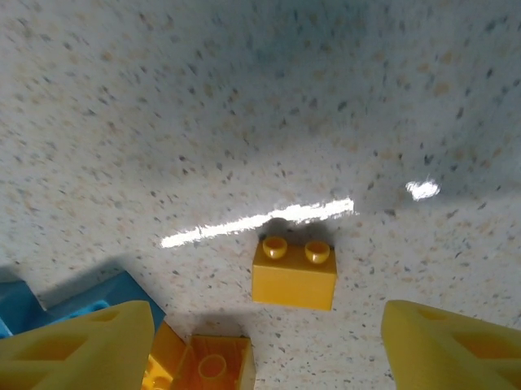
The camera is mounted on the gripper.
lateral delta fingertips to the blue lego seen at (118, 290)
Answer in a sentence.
Compared with the fingertips, the blue lego seen at (118, 290) sits off to the side by 6.6 centimeters to the left.

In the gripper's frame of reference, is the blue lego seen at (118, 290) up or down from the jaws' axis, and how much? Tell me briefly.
The gripper should go 2.8 centimeters down.

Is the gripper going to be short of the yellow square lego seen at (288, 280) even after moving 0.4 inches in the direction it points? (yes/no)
yes

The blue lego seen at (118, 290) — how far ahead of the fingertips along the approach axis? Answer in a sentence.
The remaining forward travel before the fingers are even with the blue lego seen at (118, 290) is 4.1 centimeters.

